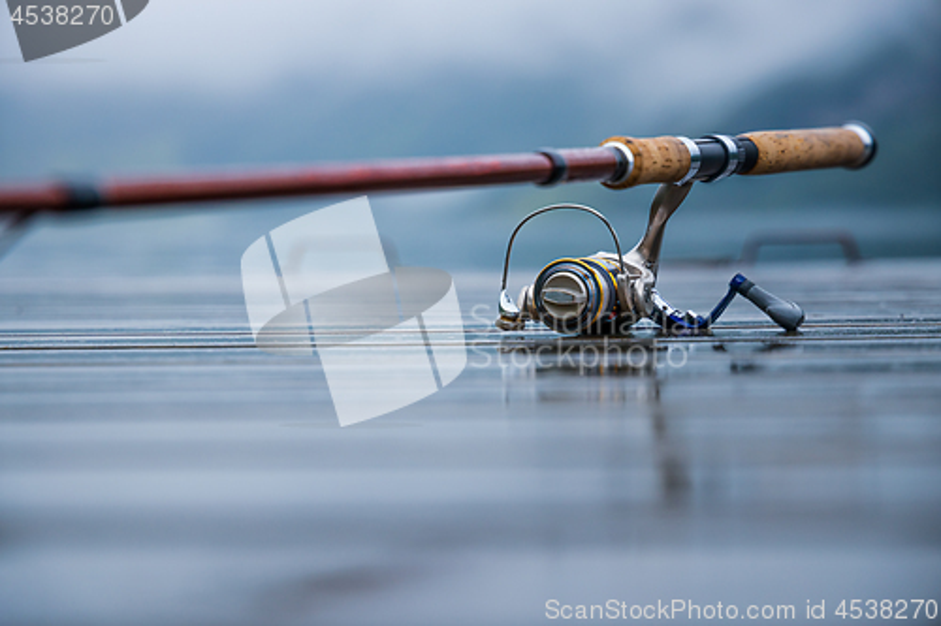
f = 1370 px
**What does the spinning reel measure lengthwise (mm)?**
141 millimetres

